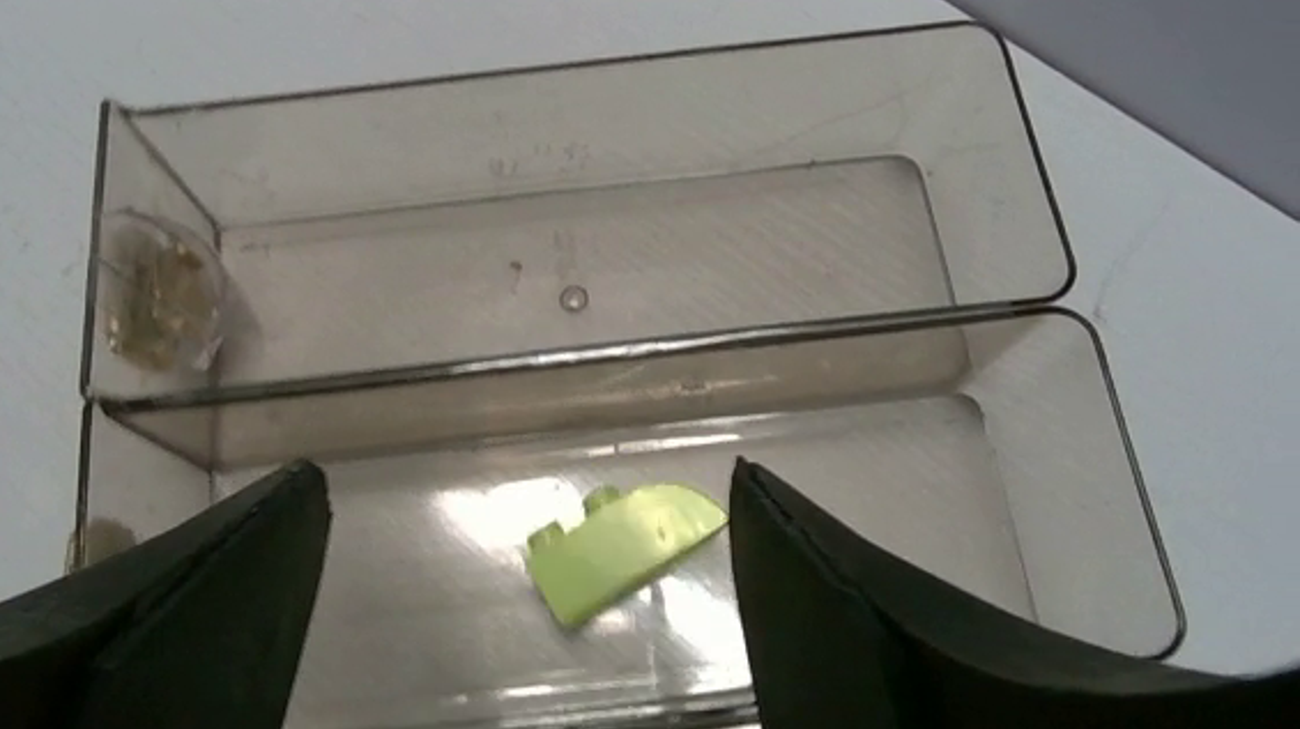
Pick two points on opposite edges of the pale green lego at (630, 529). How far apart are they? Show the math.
True span ≈ 4.4 cm
Edge pixels: (539, 587), (695, 490)
Apparent span = √((695 − 539)² + (587 − 490)²) = 184 px
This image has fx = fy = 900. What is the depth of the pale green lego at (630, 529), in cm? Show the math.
Depth = focal length × true span / apparent span = 900 × 4.4 / 184 = 21.5 cm
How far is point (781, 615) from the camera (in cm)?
11.8
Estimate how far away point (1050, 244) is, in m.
0.21
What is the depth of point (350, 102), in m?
0.23
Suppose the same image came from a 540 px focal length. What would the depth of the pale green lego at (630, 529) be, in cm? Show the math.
Depth = focal length × true span / apparent span = 540 × 4.4 / 184 = 12.9 cm
